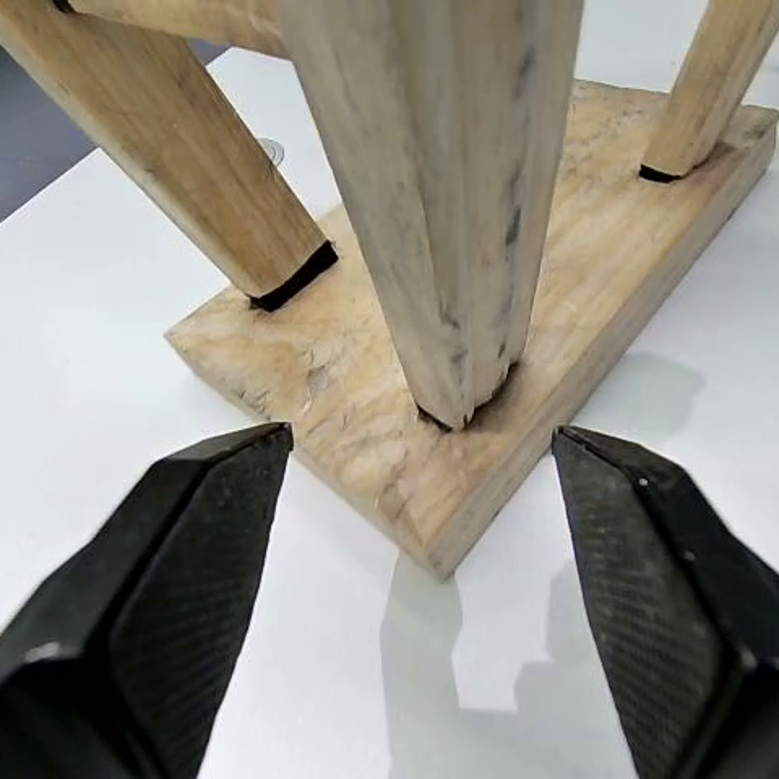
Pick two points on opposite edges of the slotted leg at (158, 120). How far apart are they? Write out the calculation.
Real size ≈ 3.9 cm
Opposite edges: (117, 161), (206, 74)
Size in the image = √((206 - 117)² + (161 - 74)²) = 124 px
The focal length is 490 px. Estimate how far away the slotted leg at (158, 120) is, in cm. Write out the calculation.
Distance from the camera = focal length · real size / size in the image = 490 · 3.9 / 124 = 15.4 cm
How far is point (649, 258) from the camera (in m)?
0.169
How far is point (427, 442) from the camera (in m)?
0.142
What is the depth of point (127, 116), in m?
0.143
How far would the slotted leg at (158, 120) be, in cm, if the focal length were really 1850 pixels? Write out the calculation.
Distance from the camera = focal length · real size / size in the image = 1850 · 3.9 / 124 = 58.2 cm
